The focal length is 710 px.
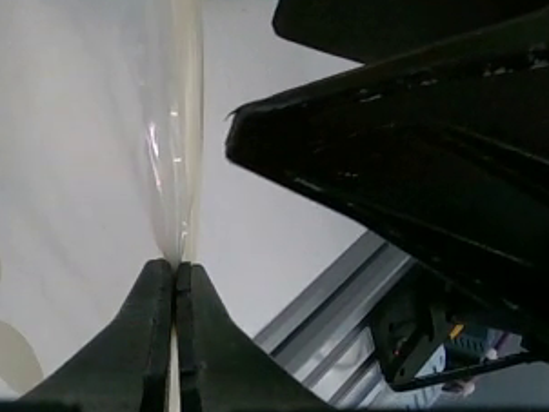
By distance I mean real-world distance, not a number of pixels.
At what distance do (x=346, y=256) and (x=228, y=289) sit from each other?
0.348 ft

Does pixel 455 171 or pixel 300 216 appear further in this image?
pixel 300 216

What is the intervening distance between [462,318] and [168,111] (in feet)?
1.49

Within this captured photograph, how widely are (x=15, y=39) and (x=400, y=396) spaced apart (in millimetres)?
385

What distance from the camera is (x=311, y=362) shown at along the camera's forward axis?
45.6 centimetres

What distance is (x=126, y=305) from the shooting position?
11.6cm

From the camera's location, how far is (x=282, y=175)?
141mm

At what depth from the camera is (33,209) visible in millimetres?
300

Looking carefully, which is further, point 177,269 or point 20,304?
point 20,304

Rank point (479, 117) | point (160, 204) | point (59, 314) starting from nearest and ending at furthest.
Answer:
point (479, 117) → point (160, 204) → point (59, 314)

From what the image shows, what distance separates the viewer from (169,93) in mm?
143

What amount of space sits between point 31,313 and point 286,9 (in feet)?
0.61

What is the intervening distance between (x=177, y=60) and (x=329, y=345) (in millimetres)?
353

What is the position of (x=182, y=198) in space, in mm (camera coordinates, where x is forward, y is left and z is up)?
(146, 19, 2)

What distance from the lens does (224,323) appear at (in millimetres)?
108

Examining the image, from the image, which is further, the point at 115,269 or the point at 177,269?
the point at 115,269

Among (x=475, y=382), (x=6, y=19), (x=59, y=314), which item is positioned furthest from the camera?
(x=475, y=382)

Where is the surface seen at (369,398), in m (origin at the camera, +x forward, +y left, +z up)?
(0.505, -0.065, -0.133)

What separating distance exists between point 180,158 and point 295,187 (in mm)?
24

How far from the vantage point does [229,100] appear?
37.7 cm

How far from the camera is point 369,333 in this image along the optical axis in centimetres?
50.1

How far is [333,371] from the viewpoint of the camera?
47.4 cm

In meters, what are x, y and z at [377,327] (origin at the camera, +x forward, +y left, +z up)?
(0.498, -0.069, -0.083)
